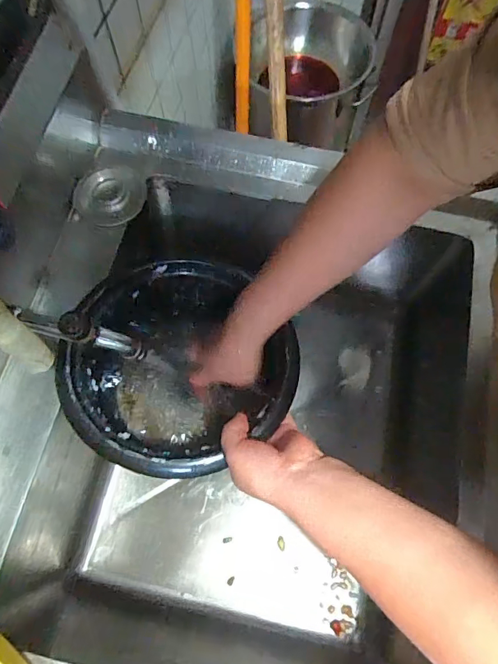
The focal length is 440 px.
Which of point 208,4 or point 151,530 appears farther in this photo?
point 208,4

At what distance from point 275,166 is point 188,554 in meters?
0.53

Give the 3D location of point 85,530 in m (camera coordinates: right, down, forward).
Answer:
(-0.223, 0.271, 0.599)

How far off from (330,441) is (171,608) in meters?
0.30

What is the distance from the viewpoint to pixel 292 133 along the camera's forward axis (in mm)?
1179

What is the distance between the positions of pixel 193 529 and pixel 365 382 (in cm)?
33.6

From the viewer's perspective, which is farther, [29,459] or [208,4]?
[208,4]

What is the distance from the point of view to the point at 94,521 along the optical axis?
23.92 inches

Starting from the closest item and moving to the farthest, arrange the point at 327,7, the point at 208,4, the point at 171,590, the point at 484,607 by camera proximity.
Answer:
the point at 484,607 < the point at 171,590 < the point at 208,4 < the point at 327,7

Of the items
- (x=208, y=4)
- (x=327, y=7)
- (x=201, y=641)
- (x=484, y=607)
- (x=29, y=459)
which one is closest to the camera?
(x=484, y=607)

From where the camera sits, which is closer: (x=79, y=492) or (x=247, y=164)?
(x=247, y=164)

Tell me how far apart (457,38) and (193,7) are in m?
0.78

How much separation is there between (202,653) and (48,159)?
23.10 inches

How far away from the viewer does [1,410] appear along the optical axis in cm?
43.8

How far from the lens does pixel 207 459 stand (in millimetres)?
412

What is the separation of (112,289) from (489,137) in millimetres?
384

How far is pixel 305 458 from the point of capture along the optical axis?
1.205 feet

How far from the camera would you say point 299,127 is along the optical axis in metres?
1.17

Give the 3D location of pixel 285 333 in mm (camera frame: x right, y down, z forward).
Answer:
(38, 1, 461)

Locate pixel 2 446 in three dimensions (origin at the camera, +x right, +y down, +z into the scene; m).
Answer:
(-0.245, 0.114, 0.436)

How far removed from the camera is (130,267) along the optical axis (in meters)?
0.56

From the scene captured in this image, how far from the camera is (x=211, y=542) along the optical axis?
0.61 m

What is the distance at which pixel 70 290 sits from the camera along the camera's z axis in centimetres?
49.1
